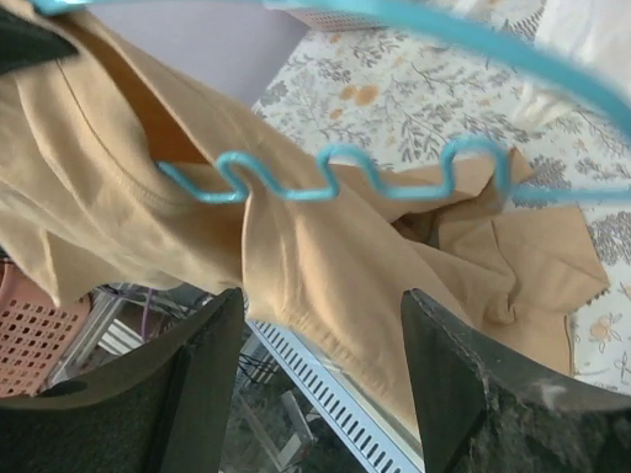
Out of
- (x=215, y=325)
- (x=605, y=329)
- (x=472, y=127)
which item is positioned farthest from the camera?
(x=472, y=127)

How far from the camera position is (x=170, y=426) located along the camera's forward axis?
3.20 inches

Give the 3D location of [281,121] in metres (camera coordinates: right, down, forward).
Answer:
(-0.057, -0.196, 0.820)

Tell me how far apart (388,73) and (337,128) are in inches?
4.35

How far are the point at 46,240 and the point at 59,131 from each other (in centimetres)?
17.3

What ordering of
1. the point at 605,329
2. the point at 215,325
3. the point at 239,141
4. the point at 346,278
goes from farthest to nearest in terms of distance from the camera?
the point at 605,329
the point at 346,278
the point at 239,141
the point at 215,325

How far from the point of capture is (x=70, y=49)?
7.27 inches

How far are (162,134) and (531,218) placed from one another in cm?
36.9

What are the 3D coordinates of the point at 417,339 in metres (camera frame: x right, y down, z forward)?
(0.026, 0.027, 0.125)

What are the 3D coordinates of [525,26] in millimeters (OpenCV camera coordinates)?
(262, -262, 589)

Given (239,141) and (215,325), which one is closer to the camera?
(215,325)

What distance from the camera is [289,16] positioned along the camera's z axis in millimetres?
903

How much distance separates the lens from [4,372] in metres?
0.869

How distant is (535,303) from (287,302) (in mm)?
300

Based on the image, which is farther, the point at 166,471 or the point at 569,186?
the point at 569,186

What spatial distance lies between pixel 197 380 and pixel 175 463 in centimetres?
1.7

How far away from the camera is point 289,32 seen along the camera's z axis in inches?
36.07

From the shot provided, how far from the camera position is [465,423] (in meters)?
0.082

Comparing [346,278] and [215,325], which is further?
[346,278]

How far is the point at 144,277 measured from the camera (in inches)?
11.79

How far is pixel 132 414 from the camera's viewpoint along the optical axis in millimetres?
66

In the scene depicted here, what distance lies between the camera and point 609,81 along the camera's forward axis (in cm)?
44.8

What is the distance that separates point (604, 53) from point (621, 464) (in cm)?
53.6
